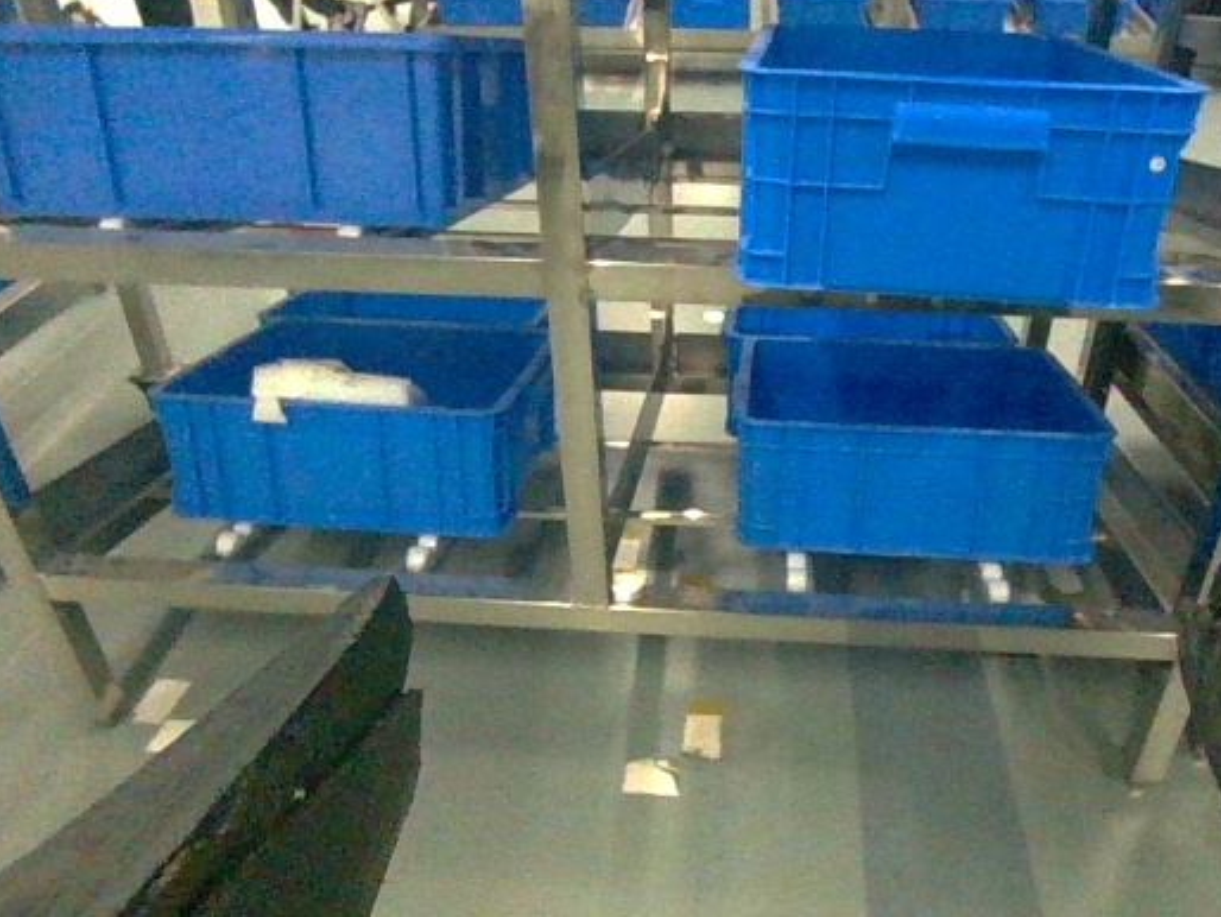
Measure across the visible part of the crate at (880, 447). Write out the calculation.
True span ~ 40.1 cm
Endpoints: (739, 441), (1105, 459)
Span in pixels = sqrt((1105 - 739)**2 + (459 - 441)**2) = 366 px
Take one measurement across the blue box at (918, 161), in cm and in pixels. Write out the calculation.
True span ~ 30.3 cm
Endpoints: (744, 151), (1175, 178)
Span in pixels = sqrt((1175 - 744)**2 + (178 - 151)**2) = 432 px
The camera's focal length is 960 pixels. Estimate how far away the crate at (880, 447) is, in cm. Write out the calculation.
Depth = focal length * true span / span in pixels = 960 * 40.1 / 366 = 105.2 cm
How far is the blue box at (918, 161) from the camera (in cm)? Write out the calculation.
Depth = focal length * true span / span in pixels = 960 * 30.3 / 432 = 67.3 cm
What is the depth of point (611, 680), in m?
1.286
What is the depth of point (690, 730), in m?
1.218
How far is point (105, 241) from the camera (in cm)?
85.4
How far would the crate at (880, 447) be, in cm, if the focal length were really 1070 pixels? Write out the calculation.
Depth = focal length * true span / span in pixels = 1070 * 40.1 / 366 = 117.2 cm
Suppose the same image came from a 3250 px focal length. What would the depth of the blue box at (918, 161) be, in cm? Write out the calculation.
Depth = focal length * true span / span in pixels = 3250 * 30.3 / 432 = 228.0 cm
